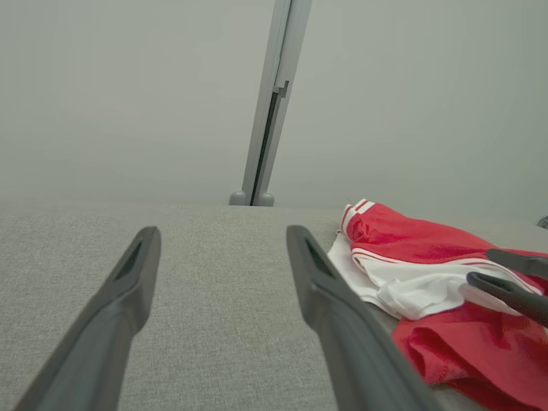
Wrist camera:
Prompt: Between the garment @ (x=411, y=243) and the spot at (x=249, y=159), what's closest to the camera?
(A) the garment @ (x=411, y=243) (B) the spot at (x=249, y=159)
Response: A

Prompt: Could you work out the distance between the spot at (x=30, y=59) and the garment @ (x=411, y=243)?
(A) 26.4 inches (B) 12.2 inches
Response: A

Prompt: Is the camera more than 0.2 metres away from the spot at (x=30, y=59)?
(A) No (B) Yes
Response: B

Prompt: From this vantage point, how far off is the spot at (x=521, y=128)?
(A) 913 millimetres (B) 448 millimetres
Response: A

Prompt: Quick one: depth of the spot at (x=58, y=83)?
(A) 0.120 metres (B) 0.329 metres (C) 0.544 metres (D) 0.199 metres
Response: C

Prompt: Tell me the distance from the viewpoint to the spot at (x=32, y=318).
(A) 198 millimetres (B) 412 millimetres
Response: A

